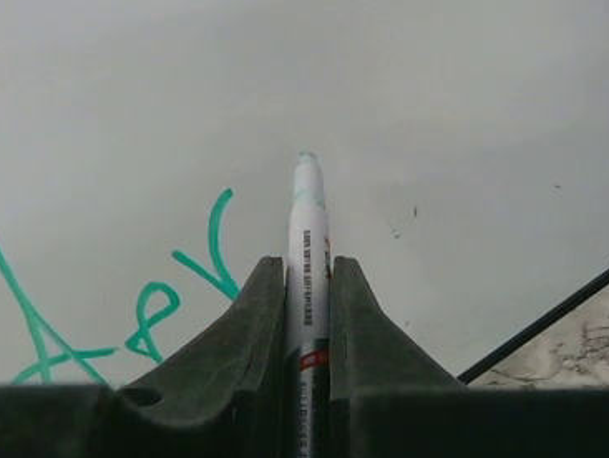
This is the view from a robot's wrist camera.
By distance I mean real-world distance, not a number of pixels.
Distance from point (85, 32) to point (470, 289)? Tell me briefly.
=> Close to 16.1 cm.
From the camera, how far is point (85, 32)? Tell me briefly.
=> About 19.9 cm.
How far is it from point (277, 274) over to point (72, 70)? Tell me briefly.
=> 11.1 cm or so.
